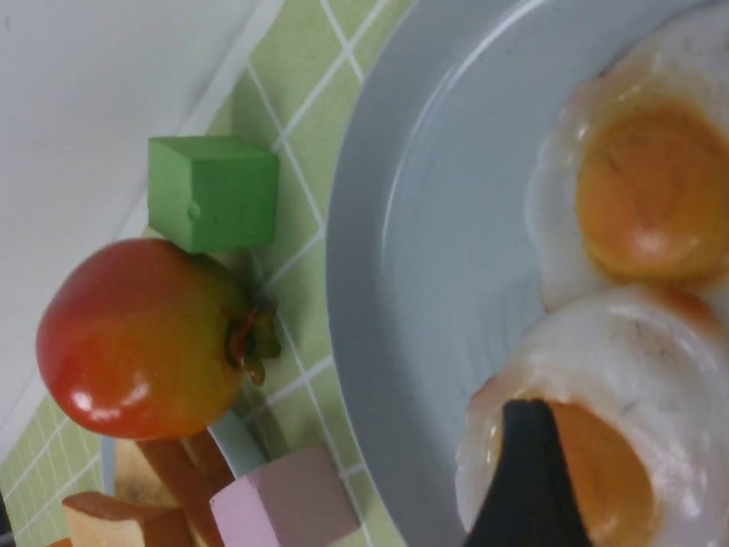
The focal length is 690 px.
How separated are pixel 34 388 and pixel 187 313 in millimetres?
406

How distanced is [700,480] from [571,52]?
4.02 inches

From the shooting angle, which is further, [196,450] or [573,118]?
[196,450]

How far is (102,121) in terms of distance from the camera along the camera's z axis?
0.300m

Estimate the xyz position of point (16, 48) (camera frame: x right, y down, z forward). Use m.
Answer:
(-0.115, -0.075, 0.241)

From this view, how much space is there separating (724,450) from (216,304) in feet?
0.613

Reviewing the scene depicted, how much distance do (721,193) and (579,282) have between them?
0.039 meters

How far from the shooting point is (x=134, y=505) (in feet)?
1.052

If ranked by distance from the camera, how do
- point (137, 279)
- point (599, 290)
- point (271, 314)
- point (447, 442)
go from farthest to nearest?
point (271, 314) → point (137, 279) → point (447, 442) → point (599, 290)

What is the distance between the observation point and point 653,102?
14.7 centimetres

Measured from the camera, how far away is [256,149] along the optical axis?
275 mm

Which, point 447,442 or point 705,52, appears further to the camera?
point 447,442

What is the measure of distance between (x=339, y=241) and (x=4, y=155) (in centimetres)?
15.7

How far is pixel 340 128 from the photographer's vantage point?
242mm

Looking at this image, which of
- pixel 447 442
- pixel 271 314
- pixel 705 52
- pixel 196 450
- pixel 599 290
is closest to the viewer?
pixel 705 52

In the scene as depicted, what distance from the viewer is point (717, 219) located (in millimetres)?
137

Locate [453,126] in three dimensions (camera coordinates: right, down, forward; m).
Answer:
(0.025, -0.042, 0.196)

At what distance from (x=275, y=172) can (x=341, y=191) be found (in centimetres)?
6.3

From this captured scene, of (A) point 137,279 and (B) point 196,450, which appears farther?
(B) point 196,450

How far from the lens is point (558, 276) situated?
17.0 centimetres

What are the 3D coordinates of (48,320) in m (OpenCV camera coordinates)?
(-0.115, 0.017, 0.262)

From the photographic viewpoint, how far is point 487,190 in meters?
0.191

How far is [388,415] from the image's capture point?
22.8 centimetres
